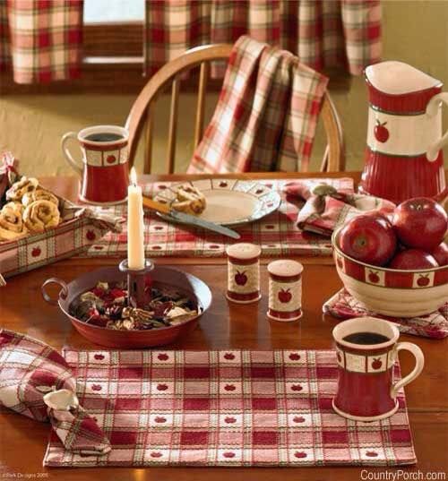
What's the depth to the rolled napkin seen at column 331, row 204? 2.61 metres
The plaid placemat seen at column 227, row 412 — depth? 2.09 metres
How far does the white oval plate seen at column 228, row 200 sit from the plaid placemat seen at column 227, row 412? 0.71 metres
